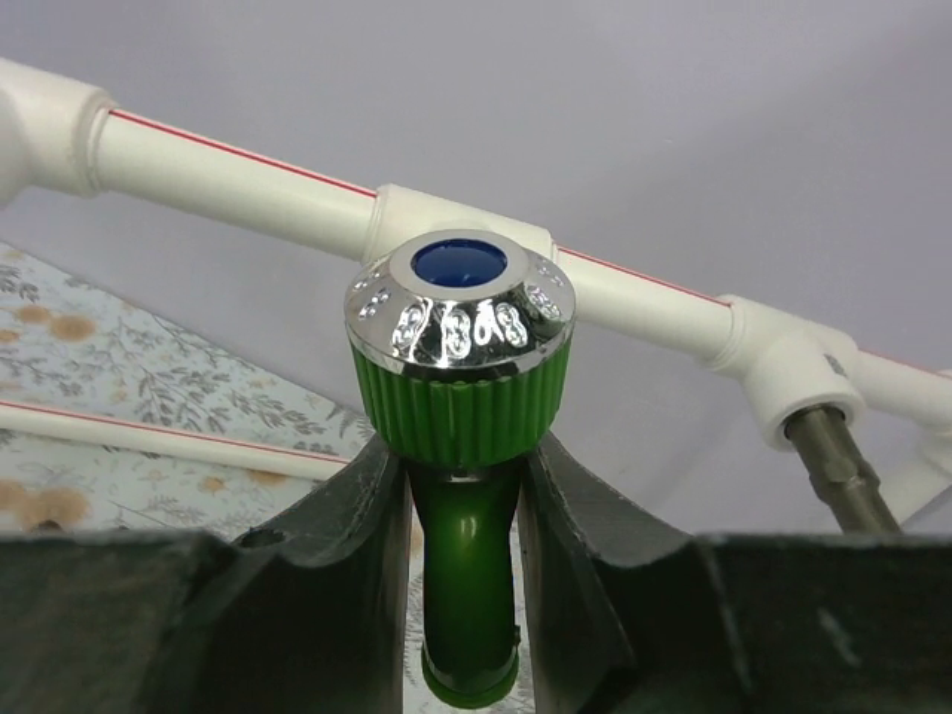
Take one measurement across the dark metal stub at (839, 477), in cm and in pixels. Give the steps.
True size ≈ 2.0 cm
Edge pixels: (816, 490), (866, 462)
Apparent size = √((866 − 816)² + (490 − 462)²) = 57 px
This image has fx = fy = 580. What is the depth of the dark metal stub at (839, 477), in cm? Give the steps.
Distance = focal length × true size / apparent size = 580 × 2.0 / 57 = 20.4 cm
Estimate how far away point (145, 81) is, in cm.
50.2
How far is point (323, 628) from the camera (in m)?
0.055
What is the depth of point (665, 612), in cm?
4.4
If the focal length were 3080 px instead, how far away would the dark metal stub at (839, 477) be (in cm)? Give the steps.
Distance = focal length × true size / apparent size = 3080 × 2.0 / 57 = 108.1 cm
